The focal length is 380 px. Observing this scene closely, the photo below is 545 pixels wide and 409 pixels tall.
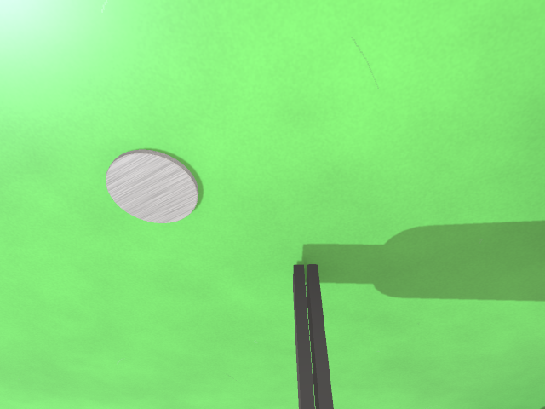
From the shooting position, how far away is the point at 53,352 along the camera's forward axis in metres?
0.171

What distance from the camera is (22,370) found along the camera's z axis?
18.5 cm

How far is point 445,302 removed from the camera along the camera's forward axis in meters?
0.134

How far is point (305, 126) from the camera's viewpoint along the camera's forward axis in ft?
0.292

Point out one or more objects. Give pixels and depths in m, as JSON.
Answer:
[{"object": "coin", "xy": [152, 186], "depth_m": 0.100}]

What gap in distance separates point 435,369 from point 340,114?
0.137 m

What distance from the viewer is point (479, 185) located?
0.323 feet

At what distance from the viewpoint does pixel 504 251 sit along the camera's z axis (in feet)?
0.378

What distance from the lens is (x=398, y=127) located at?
3.47 inches

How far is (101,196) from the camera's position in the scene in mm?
106

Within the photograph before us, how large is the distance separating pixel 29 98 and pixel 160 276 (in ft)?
0.222

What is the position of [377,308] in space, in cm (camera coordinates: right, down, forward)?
(3.8, 3.8, 13.8)

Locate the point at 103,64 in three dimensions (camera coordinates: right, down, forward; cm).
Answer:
(-3.6, -3.0, 8.1)

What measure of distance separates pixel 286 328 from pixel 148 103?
102 mm
